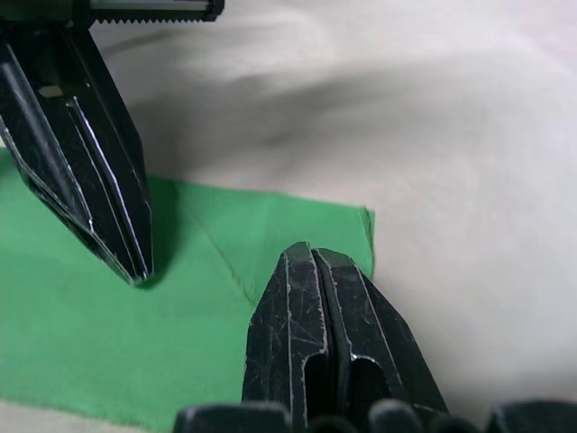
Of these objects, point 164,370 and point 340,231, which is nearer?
point 164,370

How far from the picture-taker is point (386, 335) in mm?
64

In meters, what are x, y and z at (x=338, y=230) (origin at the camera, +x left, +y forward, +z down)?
(-0.016, 0.115, 0.005)

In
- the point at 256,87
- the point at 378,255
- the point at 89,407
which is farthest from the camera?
the point at 256,87

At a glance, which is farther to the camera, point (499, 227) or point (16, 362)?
point (499, 227)

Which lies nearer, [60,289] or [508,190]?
[60,289]

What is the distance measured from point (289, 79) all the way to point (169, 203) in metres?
0.084

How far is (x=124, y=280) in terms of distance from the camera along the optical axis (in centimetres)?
9.1

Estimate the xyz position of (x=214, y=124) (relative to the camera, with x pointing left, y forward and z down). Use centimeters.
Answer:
(3.0, 14.0, -3.5)

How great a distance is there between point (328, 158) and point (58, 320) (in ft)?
0.328

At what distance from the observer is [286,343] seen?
61 millimetres

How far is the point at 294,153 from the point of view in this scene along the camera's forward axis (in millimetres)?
134

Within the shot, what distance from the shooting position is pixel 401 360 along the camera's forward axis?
0.196ft

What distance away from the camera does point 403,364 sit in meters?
0.059

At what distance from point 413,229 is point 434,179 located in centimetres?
2.5

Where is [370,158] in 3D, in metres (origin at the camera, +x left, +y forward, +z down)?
(-0.031, 0.136, -0.021)

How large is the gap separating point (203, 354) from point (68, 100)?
2.95 inches

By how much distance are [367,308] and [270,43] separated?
0.152 m

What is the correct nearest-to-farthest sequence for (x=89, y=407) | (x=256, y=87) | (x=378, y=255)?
1. (x=89, y=407)
2. (x=378, y=255)
3. (x=256, y=87)

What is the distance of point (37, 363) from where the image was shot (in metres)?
0.086

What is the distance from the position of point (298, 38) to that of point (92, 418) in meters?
0.179

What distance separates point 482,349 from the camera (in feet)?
0.316

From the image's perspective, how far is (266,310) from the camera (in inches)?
2.78
